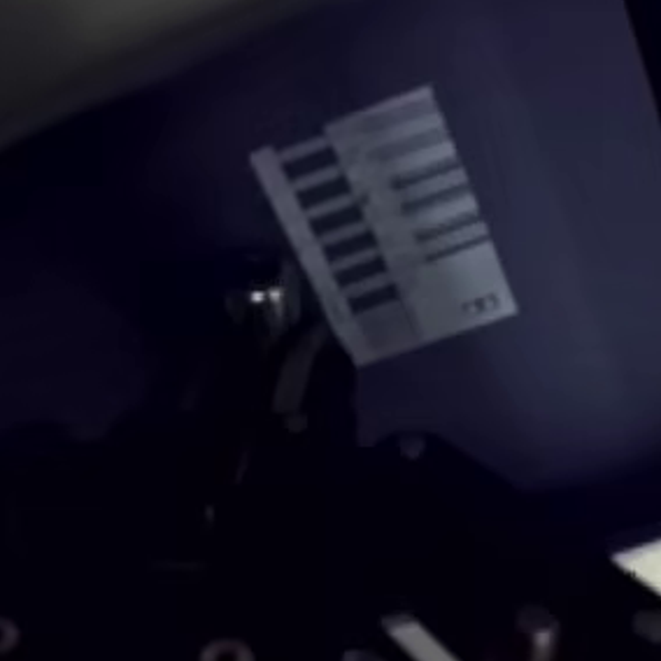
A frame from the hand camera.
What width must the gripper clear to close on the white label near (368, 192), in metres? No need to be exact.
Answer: Around 0.04 metres across.
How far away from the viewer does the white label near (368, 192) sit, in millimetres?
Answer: Roughly 164 millimetres.
